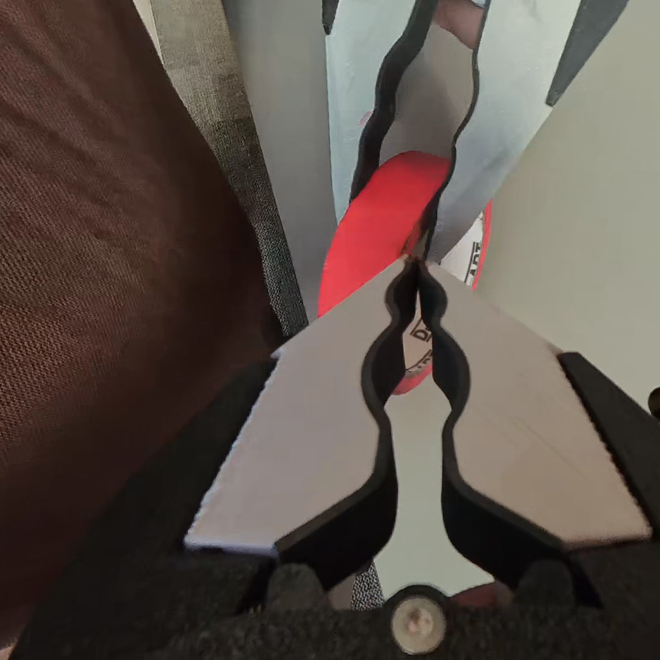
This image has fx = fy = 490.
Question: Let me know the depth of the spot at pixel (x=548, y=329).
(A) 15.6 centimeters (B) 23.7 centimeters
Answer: B

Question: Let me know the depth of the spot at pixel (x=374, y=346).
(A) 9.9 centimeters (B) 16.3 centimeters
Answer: A

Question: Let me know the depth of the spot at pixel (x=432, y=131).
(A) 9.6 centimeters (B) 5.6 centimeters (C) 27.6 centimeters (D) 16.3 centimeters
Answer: C

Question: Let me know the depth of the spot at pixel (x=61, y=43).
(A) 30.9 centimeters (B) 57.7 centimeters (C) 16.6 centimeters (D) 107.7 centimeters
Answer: C

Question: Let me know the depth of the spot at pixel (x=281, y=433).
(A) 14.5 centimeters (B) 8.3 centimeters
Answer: B

